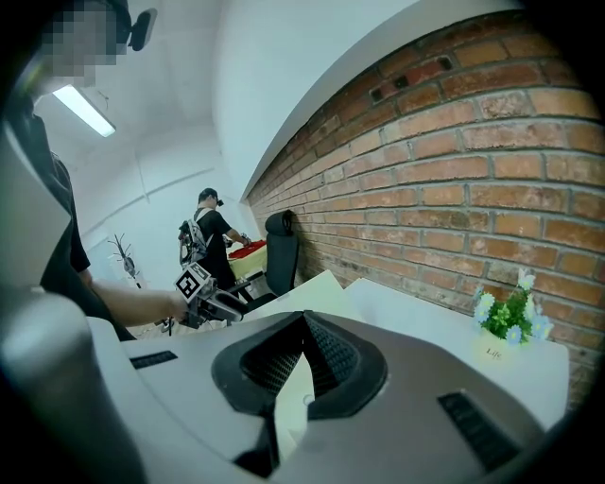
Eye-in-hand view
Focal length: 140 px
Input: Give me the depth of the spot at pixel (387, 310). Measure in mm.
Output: 409 millimeters
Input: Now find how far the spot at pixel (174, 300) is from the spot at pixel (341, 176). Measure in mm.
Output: 646 millimeters
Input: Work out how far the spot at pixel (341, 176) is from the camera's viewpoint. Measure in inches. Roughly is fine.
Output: 20 inches
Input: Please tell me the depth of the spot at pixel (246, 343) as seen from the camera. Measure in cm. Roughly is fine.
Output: 6 centimeters
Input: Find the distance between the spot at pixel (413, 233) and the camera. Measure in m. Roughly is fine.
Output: 0.35 meters
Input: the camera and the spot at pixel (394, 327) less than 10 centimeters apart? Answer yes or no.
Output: No
